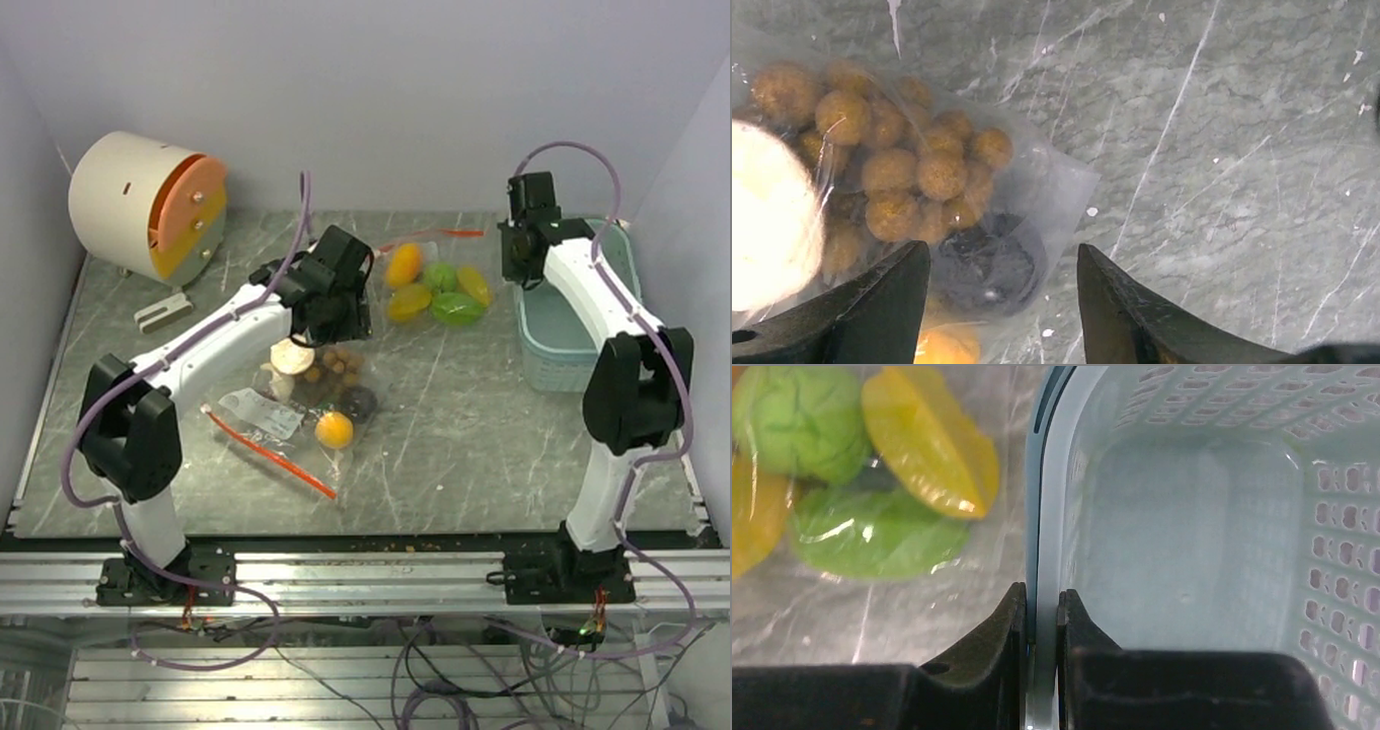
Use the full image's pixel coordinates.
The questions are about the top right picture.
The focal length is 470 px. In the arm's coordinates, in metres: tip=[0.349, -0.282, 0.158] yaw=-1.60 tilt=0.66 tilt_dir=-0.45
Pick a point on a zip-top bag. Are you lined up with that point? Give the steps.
Zip-top bag: pixel (1059, 175)
Where the gripper would land if lowered straight down: (980, 196)
Gap right in the picture: about 0.066 m
Gap up in the picture: about -0.012 m, ignoring height (the point only appears above the landing spot because of the viewpoint)
Picture right, in the arm's axes = (cos(yaw), sin(yaw)) = (cos(-1.60), sin(-1.60)) = (-0.029, -1.000)
Picture up, in the arm's axes = (-sin(yaw), cos(yaw)) = (1.000, -0.029)
Move = gap right * picture right + gap up * picture up = 0.066 * (-0.029, -1.000) + (-0.012) * (1.000, -0.029) = (-0.014, -0.066) m
Goal = tip + move = (0.349, -0.282) + (-0.014, -0.066) = (0.335, -0.348) m
Length of the move = sqrt((-0.014)^2 + (-0.066)^2) = 0.067 m
Lined up (within 0.02 m)? 0.067 >= 0.02, so no
